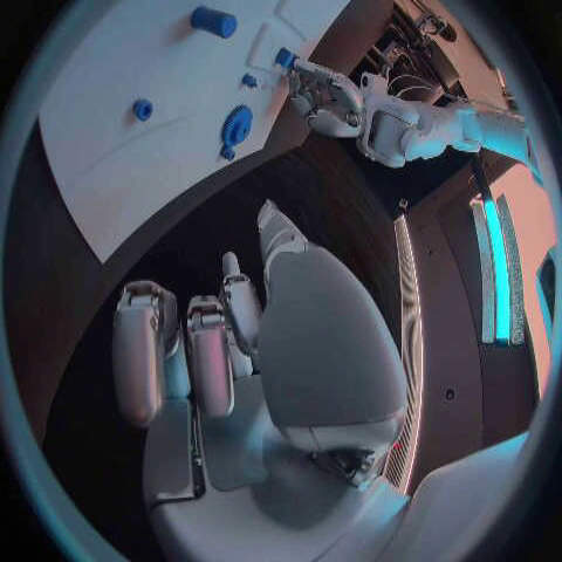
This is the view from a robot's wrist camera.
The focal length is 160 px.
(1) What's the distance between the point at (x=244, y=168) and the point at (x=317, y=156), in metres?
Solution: It comes to 1.351 m.
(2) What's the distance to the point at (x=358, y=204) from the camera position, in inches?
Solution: The camera is 60.3 in from the point at (x=358, y=204).
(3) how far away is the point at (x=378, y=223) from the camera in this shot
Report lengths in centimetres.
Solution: About 173.0 cm.
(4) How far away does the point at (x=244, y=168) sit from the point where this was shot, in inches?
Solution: It's about 15.0 in away.
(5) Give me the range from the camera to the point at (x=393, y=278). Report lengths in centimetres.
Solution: Depth: 152.9 cm.
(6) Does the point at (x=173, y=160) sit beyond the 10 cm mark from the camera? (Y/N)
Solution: Y
